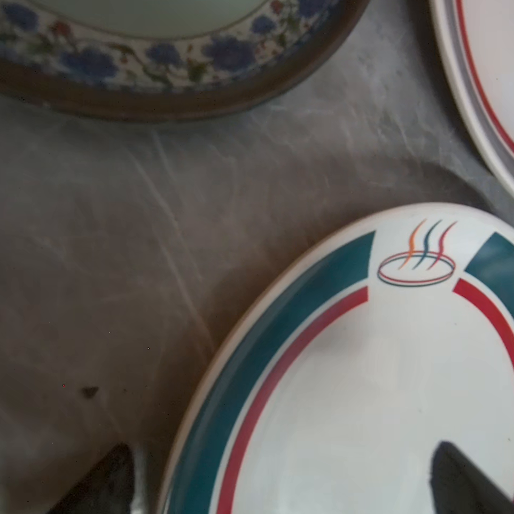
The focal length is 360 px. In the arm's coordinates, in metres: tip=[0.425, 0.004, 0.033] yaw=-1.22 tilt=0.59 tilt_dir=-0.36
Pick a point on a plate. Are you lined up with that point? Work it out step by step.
Plate: at (409, 342)
Going straight down, the gripper lands at: (261, 440)
Offset right in the image ~ 0.060 m
Offset up in the image ~ 0.021 m
Image right, in the arm's axes = (cos(yaw), sin(yaw)) = (cos(-1.22), sin(-1.22)) = (0.344, -0.939)
Image up, in the arm's axes = (-sin(yaw), cos(yaw)) = (0.939, 0.344)
Move = offset right * image right + offset up * image up = 0.060 * (0.344, -0.939) + 0.021 * (0.939, 0.344) = (0.040, -0.049) m
Target = tip + move = (0.425, 0.004) + (0.040, -0.049) = (0.465, -0.045) m
Length of the move = sqrt(0.040**2 + (-0.049)**2) = 0.063 m
Lined up (within 0.02 m)? 0.063 >= 0.02, so no
